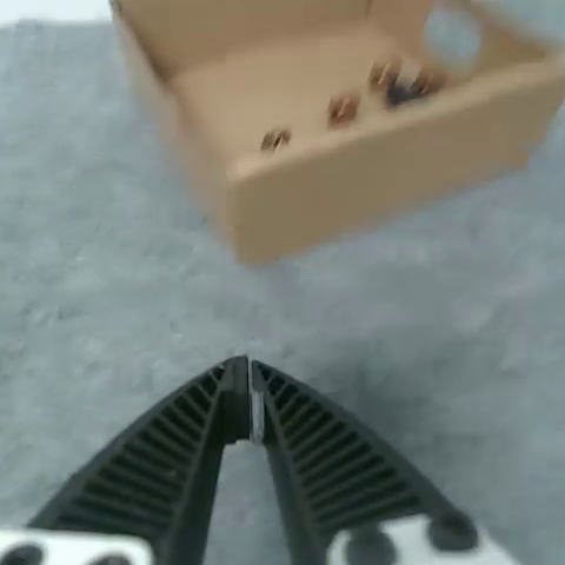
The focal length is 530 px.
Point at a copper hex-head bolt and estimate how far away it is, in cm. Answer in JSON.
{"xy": [278, 134], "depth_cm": 31.9}
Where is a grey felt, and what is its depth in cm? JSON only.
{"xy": [485, 324], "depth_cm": 24.3}
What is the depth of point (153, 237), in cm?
27.7
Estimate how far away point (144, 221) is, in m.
0.28
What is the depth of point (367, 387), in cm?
22.5
